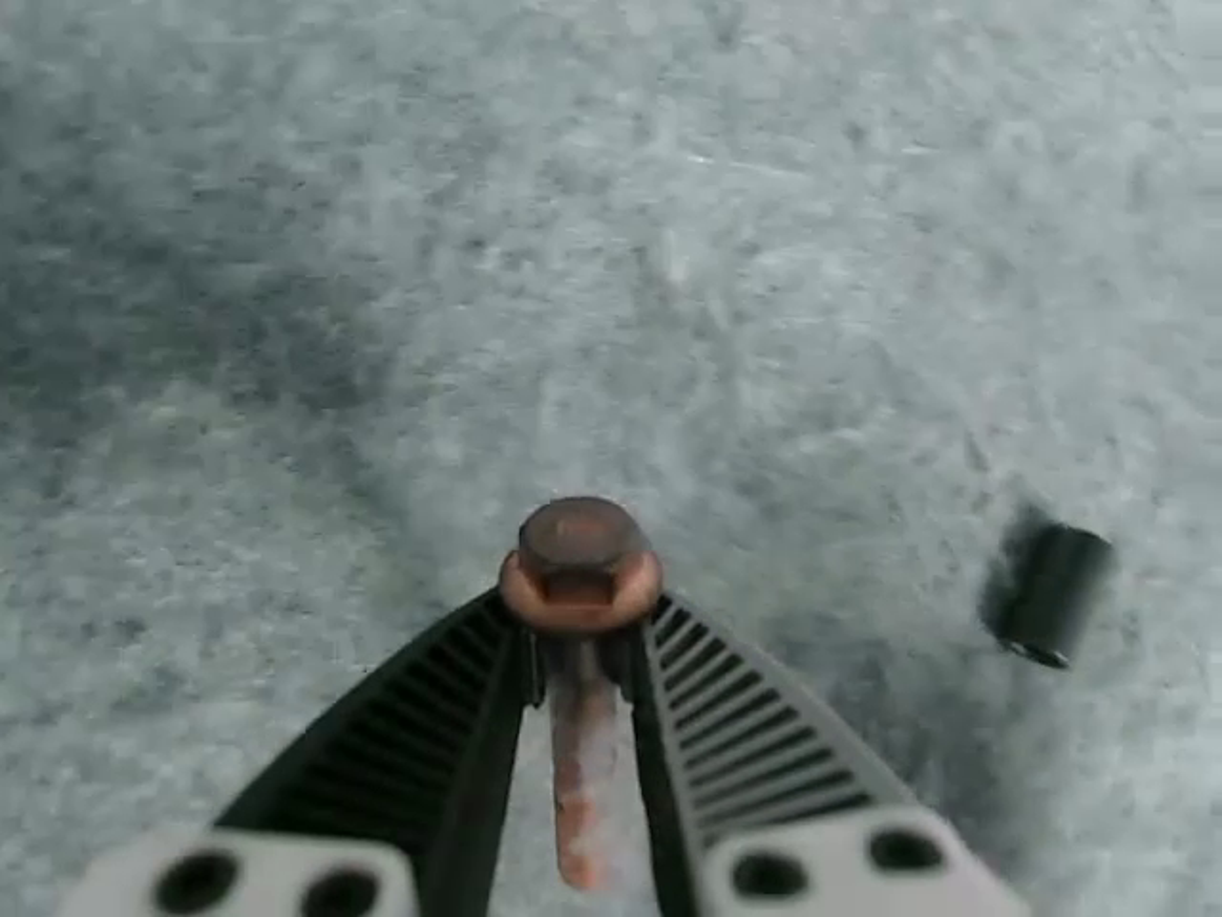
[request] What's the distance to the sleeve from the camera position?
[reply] about 8.6 inches
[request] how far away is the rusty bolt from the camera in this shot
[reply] about 4.4 inches
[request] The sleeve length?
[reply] about 1.4 inches
